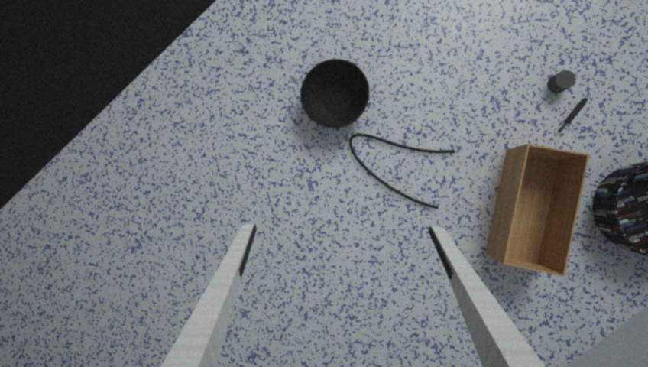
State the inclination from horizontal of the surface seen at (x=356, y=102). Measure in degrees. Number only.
41
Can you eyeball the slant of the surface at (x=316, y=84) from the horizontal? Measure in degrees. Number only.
45
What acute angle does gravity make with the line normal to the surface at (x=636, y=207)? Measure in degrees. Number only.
0
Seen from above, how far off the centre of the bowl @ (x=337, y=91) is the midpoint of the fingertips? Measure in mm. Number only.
166
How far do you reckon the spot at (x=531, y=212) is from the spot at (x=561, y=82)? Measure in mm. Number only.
185
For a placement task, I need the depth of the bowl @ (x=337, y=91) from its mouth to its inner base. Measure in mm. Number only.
34
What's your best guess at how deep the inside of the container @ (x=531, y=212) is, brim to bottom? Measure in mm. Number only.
57
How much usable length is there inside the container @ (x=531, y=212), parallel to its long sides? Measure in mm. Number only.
152
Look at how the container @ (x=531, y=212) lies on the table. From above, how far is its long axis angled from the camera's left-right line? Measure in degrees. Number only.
79
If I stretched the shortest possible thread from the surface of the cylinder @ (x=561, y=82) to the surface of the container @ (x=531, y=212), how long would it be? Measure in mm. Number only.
93
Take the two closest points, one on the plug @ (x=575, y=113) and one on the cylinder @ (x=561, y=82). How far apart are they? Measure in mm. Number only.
26
